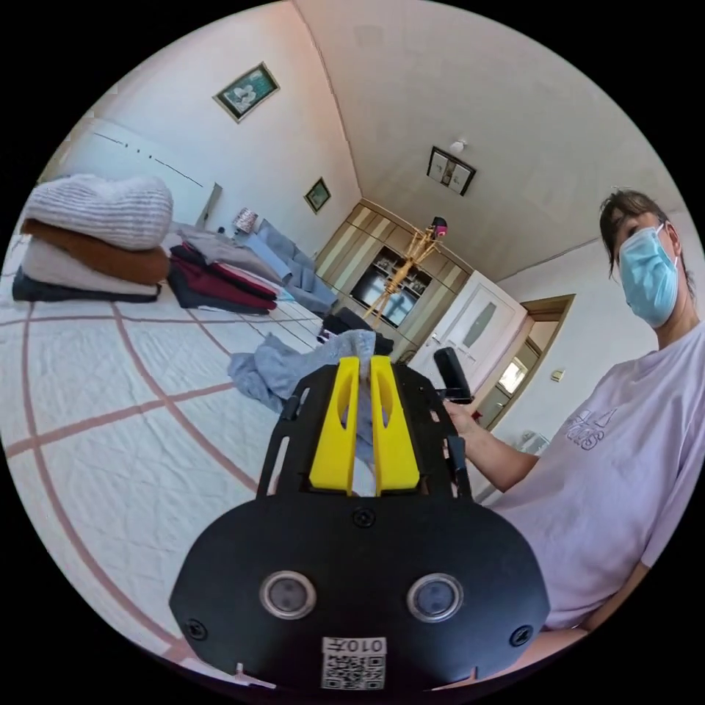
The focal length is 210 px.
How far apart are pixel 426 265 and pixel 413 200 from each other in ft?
4.957

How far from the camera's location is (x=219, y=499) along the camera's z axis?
0.161 meters

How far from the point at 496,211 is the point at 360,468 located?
143.34 inches

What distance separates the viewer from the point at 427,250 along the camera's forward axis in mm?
2025

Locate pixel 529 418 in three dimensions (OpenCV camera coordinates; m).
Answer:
(1.461, 0.490, 1.319)

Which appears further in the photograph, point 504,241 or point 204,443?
point 504,241

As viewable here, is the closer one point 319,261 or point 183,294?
point 183,294

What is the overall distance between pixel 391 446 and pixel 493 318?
323.6 cm

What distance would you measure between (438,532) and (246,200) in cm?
323.6

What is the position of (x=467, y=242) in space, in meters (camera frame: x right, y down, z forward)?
(2.264, -2.362, 3.388)

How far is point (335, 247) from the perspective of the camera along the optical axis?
447.3 cm

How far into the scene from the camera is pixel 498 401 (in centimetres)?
398.0

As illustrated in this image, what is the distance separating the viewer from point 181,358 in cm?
29.4

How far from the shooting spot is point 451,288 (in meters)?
4.249

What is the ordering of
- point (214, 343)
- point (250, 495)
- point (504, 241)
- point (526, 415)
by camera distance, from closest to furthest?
point (250, 495), point (214, 343), point (526, 415), point (504, 241)

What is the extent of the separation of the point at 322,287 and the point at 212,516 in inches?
176.89

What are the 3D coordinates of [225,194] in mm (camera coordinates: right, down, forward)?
(-1545, -1985, 1681)

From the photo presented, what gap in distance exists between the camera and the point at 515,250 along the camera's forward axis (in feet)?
8.393

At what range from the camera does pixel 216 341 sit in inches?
16.51

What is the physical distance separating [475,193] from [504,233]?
32.40 inches

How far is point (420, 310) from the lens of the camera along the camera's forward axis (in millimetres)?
4492

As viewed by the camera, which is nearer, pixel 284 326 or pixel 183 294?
pixel 183 294

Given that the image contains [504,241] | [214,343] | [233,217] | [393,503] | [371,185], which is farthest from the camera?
[371,185]
